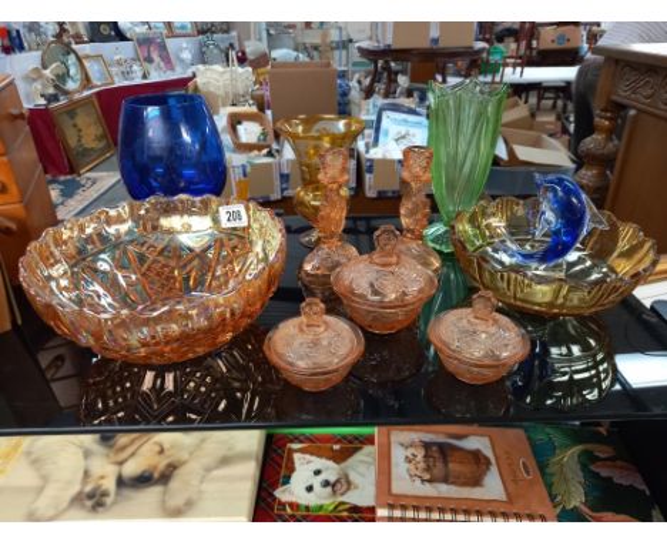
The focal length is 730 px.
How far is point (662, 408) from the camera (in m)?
0.62
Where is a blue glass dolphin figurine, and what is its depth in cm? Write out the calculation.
Location: (556, 221)
Edge pixels: (523, 264), (580, 189)
Apparent size = √((580 - 523)² + (264 - 189)²) = 94 px
Real size ≈ 9.2 cm
Depth = focal length × real size / apparent size = 730 × 9.2 / 94 = 71.4 cm
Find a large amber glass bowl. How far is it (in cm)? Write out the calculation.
Location: (157, 276)
Edge pixels: (26, 293), (282, 261)
Apparent size = √((282 - 26)² + (293 - 261)²) = 258 px
Real size ≈ 26.9 cm
Depth = focal length × real size / apparent size = 730 × 26.9 / 258 = 76.1 cm
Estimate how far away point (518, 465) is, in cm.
82.7
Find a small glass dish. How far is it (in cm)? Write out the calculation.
Location: (556, 281)
Edge pixels: (452, 243), (647, 277)
Apparent size = √((647 - 452)² + (277 - 243)²) = 198 px
Real size ≈ 21.0 cm
Depth = focal length × real size / apparent size = 730 × 21.0 / 198 = 77.4 cm
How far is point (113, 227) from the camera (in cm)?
79.9
